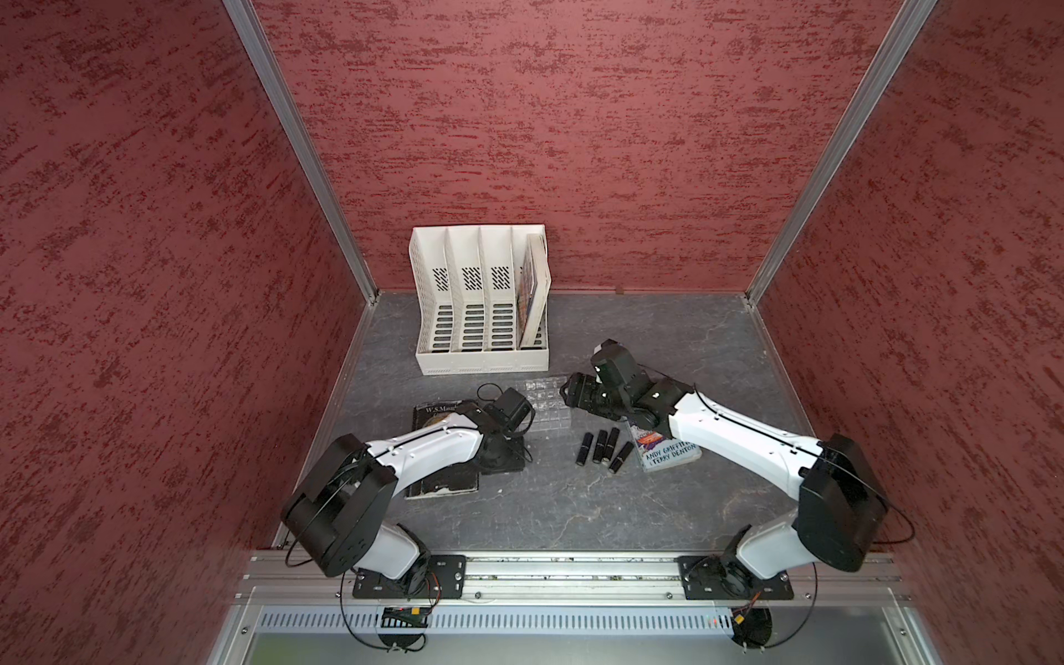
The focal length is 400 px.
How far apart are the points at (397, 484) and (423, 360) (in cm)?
57.2
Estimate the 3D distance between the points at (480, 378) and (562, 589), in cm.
50.9
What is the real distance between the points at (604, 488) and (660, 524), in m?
0.131
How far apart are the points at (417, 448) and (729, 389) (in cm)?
81.7
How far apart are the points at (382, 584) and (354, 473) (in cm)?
39.5
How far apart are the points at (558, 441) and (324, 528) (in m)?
0.570
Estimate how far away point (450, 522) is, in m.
0.820
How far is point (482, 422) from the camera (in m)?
0.638
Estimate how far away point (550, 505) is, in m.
0.843
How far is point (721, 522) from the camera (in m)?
0.826
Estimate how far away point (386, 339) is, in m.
1.126
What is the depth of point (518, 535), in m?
0.805
